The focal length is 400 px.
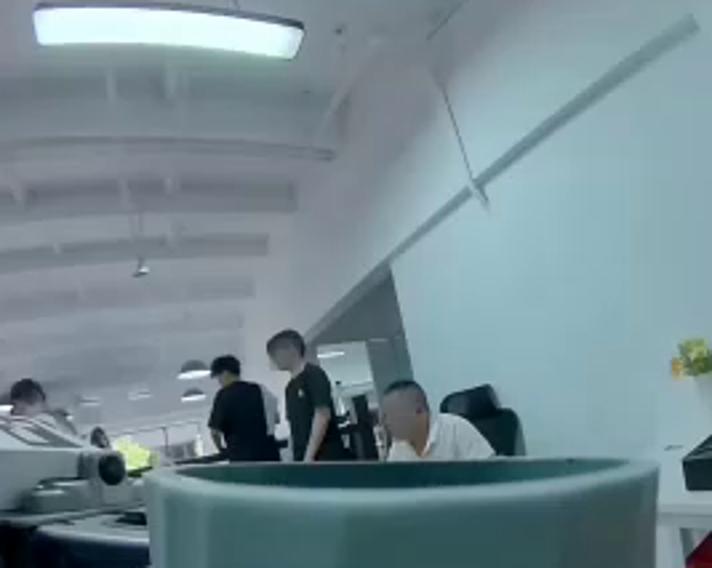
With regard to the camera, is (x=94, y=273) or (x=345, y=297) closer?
(x=345, y=297)

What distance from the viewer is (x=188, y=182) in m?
4.07

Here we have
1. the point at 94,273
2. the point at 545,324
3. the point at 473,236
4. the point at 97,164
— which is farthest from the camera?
the point at 94,273

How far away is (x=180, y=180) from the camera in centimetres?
397.4

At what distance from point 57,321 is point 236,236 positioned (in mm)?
2767

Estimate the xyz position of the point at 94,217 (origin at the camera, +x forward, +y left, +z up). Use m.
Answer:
(3.842, 2.627, 0.728)

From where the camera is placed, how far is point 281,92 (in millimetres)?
3047

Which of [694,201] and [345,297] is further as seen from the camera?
[345,297]

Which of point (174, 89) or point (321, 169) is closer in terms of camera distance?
point (174, 89)

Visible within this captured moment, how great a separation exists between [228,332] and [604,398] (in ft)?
17.29

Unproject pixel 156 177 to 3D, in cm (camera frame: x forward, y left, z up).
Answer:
(383.5, 194.4, 106.5)

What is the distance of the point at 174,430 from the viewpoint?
203.88 inches

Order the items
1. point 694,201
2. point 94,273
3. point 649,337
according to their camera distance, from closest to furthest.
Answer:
point 694,201, point 649,337, point 94,273

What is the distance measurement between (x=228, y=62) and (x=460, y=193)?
184.9cm

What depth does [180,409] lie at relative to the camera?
18.228 ft

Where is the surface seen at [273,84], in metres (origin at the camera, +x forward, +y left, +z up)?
(2.954, 0.633, 1.495)

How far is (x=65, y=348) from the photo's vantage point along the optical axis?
5.06 metres

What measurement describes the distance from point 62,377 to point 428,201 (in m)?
5.59

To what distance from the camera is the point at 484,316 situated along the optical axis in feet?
6.77

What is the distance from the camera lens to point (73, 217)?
11.865ft

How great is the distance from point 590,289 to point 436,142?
4.137ft

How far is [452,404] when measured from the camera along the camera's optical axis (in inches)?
84.48

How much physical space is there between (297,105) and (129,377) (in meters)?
4.38
